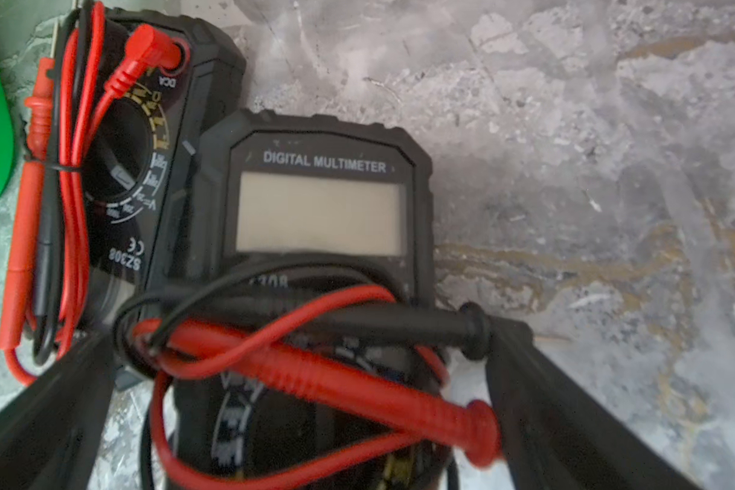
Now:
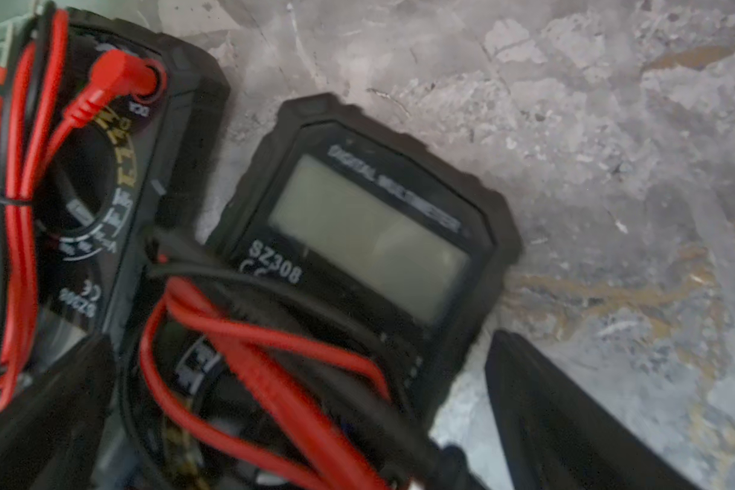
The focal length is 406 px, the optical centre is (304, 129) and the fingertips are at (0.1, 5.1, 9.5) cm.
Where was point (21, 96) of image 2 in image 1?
[69, 76]
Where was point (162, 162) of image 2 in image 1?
[191, 124]
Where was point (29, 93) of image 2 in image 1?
[76, 73]
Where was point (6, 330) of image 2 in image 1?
[63, 288]
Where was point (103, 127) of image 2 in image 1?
[138, 102]
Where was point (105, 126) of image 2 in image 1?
[139, 101]
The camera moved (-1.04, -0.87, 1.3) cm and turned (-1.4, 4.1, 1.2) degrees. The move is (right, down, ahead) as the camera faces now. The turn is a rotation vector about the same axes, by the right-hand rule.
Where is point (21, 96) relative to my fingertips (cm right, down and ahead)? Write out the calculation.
Same point in image 1: (69, 76)
Lens distortion: small
Without the rotation = (69, 76) rotated by (1.4, -4.1, -1.2) degrees = (26, 69)
Disparity in y = 69 - 96 = -27 px
Pixels from centre = 69 - 129 = -60 px
Depth = (focal length × move down - pixels from centre × move ahead) / disparity = (406 × (-0.87) - (-60) × 1.3) / (-27) = (-353.22 - (-78)) / (-27) = -275.22 / (-27) = 10.2 cm
Right of the camera = (x - centre x) × depth / focal length = (21 - 304) × 10.2 / 406 = -7.1 cm
Down from the camera = (y - centre y) × depth / focal length = (96 - 129) × 10.2 / 406 = -0.8 cm
Offset = (right, down, depth) - fingertips = (-7.1, -0.8, 10.2) - (0.1, 5.1, 9.5) = (-7.2, -5.9, 0.7) cm
Between the fingers? no
